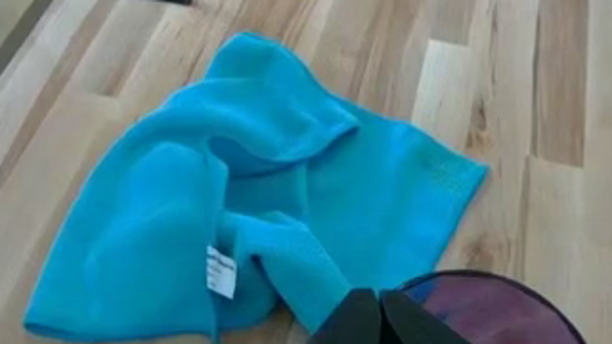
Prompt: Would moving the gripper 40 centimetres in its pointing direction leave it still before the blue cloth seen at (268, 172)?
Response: nope

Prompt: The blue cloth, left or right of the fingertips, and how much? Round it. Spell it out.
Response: left by five centimetres

